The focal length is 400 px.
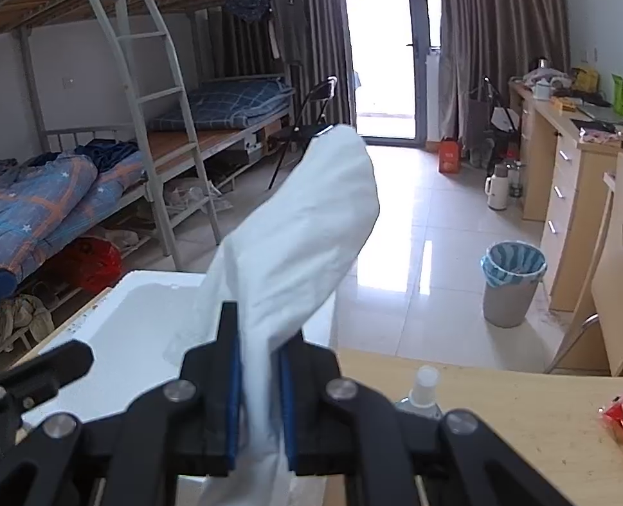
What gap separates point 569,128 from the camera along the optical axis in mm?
1324

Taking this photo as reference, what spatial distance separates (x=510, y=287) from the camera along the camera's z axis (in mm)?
1338

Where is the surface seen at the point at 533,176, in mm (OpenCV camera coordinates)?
(1324, -406, 2029)

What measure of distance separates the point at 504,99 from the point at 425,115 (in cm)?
78.5

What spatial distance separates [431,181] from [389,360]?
2.564 metres

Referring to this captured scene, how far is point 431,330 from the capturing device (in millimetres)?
1505

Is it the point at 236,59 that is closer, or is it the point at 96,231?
the point at 96,231

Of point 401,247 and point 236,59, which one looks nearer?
point 401,247

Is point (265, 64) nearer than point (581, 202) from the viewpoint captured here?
No

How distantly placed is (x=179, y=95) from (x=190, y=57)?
1.920 m

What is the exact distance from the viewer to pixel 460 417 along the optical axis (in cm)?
7.2

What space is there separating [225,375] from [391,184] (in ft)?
9.242

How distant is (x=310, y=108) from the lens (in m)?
3.027

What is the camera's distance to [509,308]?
1398mm

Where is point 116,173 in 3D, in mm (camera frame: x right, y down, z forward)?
(-875, -348, 1602)

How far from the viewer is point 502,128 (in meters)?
2.434

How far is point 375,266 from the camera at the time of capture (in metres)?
1.922
